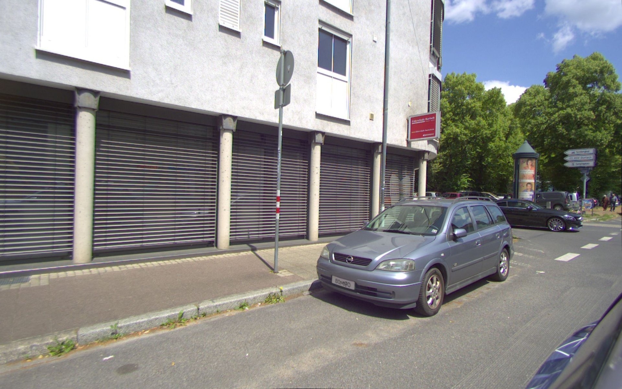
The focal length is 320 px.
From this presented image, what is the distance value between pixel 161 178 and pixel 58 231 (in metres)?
1.84

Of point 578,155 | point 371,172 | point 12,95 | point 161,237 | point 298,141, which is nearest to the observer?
point 12,95

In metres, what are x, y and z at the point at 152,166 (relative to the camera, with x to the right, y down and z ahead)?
(-2.98, -0.45, 6.19)

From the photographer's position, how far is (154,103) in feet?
19.8

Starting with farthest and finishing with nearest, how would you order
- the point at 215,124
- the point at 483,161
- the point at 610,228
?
1. the point at 483,161
2. the point at 610,228
3. the point at 215,124

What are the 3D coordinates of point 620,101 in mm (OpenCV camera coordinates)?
(26472, -7258, 27149)

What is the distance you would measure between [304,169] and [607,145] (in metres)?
34.5

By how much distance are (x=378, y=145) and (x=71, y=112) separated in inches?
293

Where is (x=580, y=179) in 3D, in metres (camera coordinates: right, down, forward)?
(26.59, -1.07, 31.31)

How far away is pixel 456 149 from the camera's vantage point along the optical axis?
128 ft

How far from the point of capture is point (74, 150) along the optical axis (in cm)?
530

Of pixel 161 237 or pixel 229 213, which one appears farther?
pixel 229 213

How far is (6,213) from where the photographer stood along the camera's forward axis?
4928 millimetres

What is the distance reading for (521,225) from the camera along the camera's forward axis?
16.2 metres

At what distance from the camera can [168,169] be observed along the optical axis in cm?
636

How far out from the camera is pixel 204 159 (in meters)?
6.83

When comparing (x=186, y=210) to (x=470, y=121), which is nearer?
(x=186, y=210)

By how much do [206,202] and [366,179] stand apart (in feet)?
16.6

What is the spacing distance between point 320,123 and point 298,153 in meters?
0.91

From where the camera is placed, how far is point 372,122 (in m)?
9.33

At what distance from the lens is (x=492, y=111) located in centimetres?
4010

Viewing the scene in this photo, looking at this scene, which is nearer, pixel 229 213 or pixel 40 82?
pixel 40 82

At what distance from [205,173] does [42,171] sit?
8.81 feet
